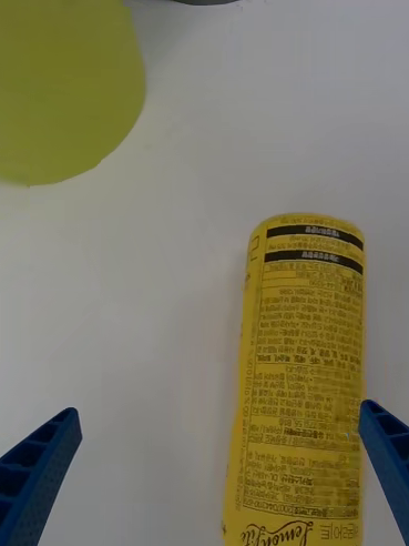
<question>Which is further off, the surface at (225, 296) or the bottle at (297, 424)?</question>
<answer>surface at (225, 296)</answer>
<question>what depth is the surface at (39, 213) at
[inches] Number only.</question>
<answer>13.0</answer>
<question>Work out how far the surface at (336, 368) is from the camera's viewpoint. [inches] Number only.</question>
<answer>7.4</answer>
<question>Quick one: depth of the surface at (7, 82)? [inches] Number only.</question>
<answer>9.9</answer>
